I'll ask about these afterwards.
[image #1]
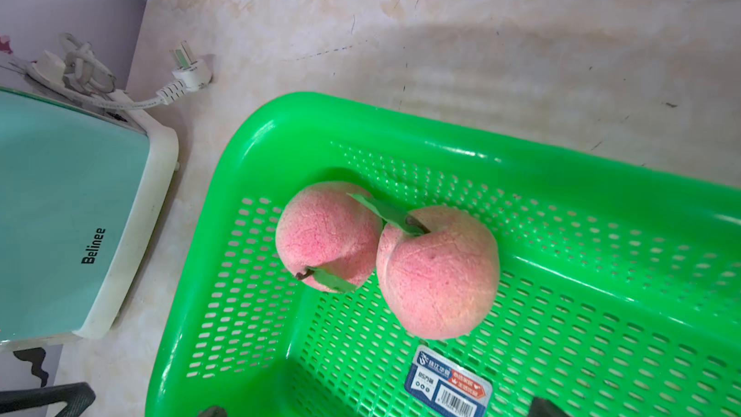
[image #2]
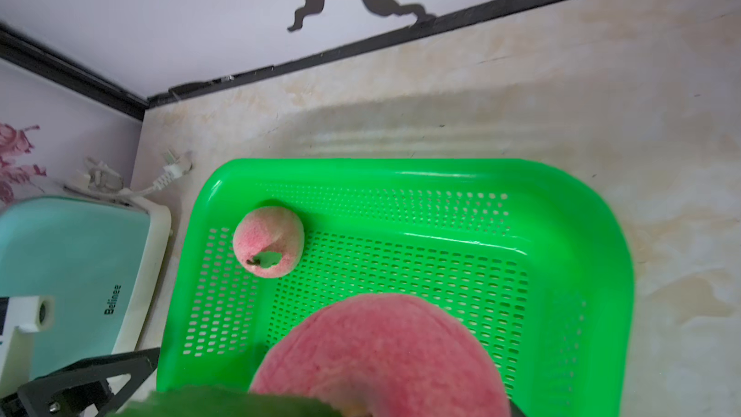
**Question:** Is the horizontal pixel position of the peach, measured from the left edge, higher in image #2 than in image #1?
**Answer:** no

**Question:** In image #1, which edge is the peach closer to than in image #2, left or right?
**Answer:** right

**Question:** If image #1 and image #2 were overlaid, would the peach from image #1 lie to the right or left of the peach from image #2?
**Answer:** right

